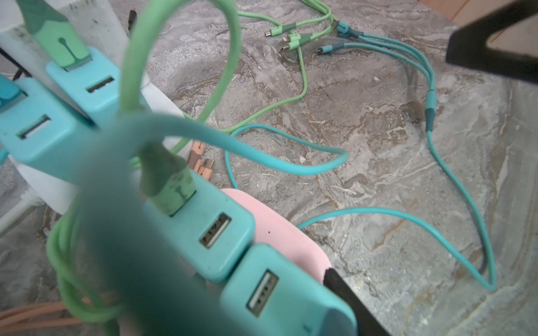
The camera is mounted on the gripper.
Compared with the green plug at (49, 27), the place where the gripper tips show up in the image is lower.
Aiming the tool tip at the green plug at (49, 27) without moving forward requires 91 mm to the left and 103 mm up.
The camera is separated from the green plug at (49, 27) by 81 mm.
